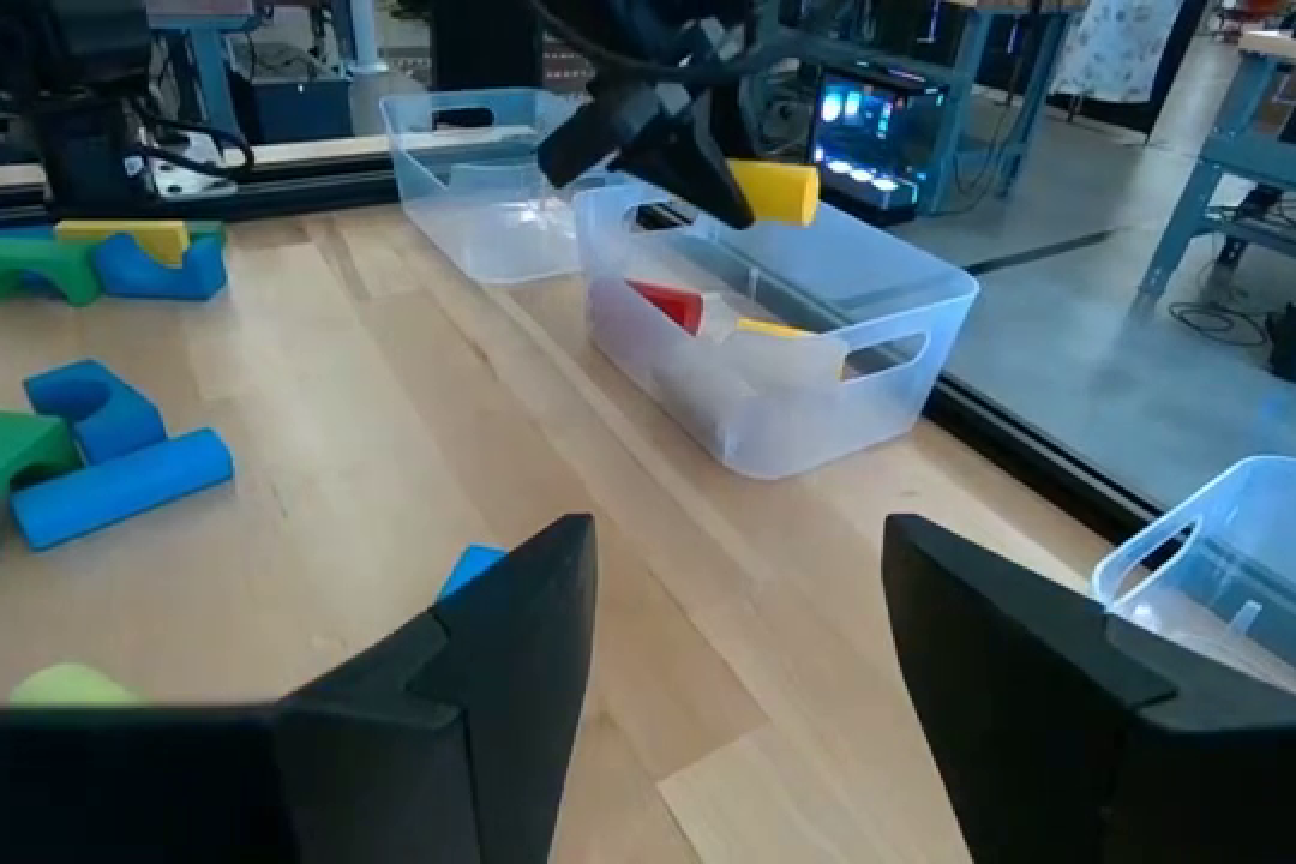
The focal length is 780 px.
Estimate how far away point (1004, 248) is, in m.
3.226
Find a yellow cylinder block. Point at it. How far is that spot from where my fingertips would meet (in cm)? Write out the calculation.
Where the fingertips would meet: pixel (737, 563), depth ≈ 10.9 cm
Yellow cylinder block: pixel (776, 193), depth ≈ 40.4 cm
Ahead = object depth − fingertip depth = 40.4 − 10.9 = 29.5 cm
Right of the fingertips ≈ 4.9 cm
Down from the fingertips ≈ -14.2 cm
Distance = √(ahead² + right² + down²) = √(29.5² + 4.9² + (-14.2)²) = 33.1 cm
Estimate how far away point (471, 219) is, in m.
0.513
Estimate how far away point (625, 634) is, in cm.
29.2
